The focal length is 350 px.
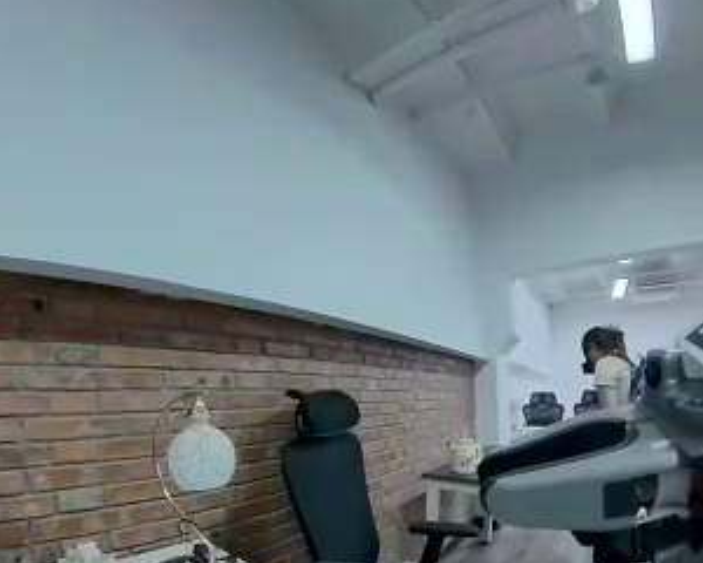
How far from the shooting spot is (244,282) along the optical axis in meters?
0.959

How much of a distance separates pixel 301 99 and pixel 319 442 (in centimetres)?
133.1

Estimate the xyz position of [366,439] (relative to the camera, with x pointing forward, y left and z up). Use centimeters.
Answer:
(148.1, -9.2, -68.9)

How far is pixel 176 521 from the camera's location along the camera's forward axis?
688 mm

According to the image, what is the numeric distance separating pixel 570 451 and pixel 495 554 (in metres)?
2.663

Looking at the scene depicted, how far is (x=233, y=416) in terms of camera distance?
37.11 inches

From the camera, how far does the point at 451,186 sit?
293.4cm

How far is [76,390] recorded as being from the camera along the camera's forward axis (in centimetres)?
60.7

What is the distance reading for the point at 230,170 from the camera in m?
1.035

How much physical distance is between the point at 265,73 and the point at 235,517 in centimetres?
158.1

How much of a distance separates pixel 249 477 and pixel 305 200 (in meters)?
0.964

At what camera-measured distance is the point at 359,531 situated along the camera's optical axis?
960 mm

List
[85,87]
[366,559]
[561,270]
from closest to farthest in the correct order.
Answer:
[85,87] < [366,559] < [561,270]

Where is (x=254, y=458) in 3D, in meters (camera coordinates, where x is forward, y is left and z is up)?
(0.962, 0.287, -0.540)

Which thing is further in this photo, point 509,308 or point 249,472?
point 509,308

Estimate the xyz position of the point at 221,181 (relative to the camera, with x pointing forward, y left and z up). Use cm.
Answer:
(99.4, 35.4, 29.9)

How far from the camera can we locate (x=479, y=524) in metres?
2.355

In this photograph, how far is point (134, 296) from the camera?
0.803 metres

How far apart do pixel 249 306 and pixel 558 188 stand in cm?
295.6

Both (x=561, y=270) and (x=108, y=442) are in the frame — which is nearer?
(x=108, y=442)

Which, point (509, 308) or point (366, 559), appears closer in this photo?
point (366, 559)

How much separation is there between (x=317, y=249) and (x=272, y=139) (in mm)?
414

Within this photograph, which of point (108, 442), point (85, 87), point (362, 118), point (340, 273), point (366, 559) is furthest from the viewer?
point (362, 118)
